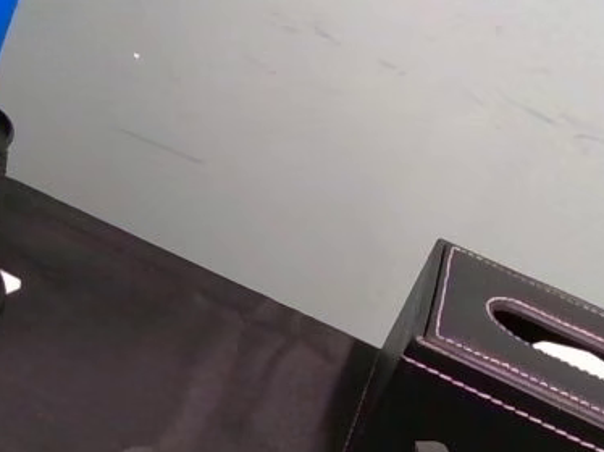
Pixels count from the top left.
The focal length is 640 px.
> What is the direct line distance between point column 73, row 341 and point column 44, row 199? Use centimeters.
15.6 cm
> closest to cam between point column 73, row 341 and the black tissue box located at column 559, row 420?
The black tissue box located at column 559, row 420
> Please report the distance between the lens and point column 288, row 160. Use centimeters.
71.3 cm
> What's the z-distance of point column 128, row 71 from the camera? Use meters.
0.717 m
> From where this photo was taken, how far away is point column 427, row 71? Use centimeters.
65.2 cm
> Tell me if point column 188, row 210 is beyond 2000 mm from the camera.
Nope
